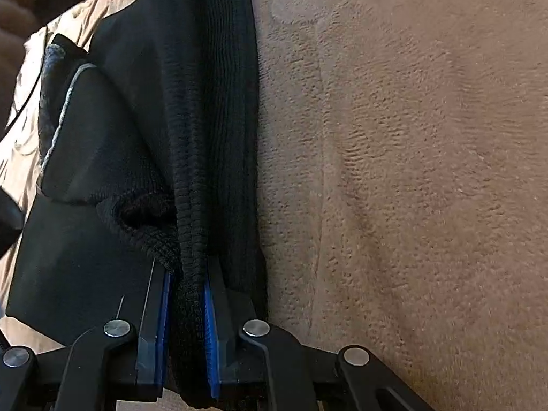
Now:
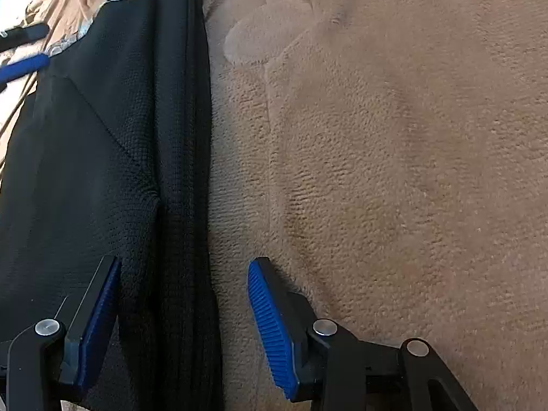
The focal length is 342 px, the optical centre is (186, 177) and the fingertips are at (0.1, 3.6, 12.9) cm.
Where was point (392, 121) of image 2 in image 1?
[446, 80]
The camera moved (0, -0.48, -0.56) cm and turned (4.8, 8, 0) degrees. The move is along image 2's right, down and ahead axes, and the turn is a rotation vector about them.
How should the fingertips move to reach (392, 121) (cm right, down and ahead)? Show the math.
Match in image 1: (446, 80)
Lens distortion: too large to triangulate
Depth ≈ 11.5 cm
Right of the camera ≈ 8.1 cm
Down from the camera ≈ -2.2 cm
Offset = (right, down, depth) - fingertips = (8.1, -2.2, 11.5) - (0.1, 3.6, 12.9) = (8.0, -5.8, -1.4) cm
Would the fingertips close on that exact spot? no
